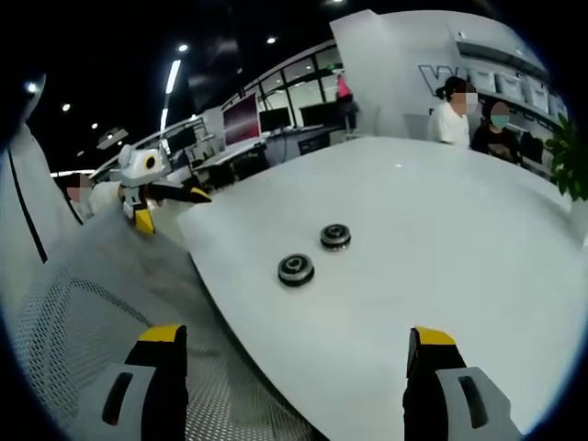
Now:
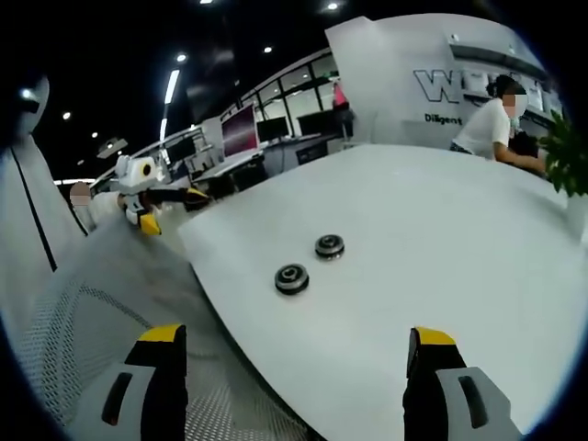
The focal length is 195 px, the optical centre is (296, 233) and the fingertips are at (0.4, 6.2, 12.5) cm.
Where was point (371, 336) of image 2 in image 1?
[376, 332]
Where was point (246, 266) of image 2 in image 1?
[248, 256]
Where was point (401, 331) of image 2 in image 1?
[404, 326]
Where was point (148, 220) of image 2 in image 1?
[143, 217]
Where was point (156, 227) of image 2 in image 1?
[150, 225]
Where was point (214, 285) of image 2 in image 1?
[214, 276]
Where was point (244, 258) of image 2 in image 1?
[246, 248]
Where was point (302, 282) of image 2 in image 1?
[307, 274]
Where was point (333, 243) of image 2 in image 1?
[340, 232]
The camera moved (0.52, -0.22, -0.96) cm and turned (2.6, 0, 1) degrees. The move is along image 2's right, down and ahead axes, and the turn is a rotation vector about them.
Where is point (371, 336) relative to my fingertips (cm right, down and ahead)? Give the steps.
In image 1: (376, 332)
Lens distortion: too large to triangulate
Depth ≈ 16.1 cm
Right of the camera ≈ 7.4 cm
Down from the camera ≈ 10.1 cm
Offset = (right, down, depth) − fingertips = (7.4, 10.1, 16.1) − (0.4, 6.2, 12.5) = (7.0, 3.9, 3.6) cm
Would closing now pinch that exact spot? no
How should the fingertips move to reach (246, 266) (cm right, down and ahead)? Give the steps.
In image 1: (248, 256)
Lens distortion: small
With the camera's turn undone = (248, 256) rotated by (-2.6, 0, -1) degrees = (248, 266)
Shift in x = 248 − 246 = 2 px, too small to triangulate
Depth ≈ 30.7 cm
Right of the camera ≈ -8.1 cm
Down from the camera ≈ 5.4 cm
Offset = (right, down, depth) − fingertips = (-8.1, 5.4, 30.7) − (0.4, 6.2, 12.5) = (-8.5, -0.8, 18.2) cm
Would closing now pinch that exact spot? no
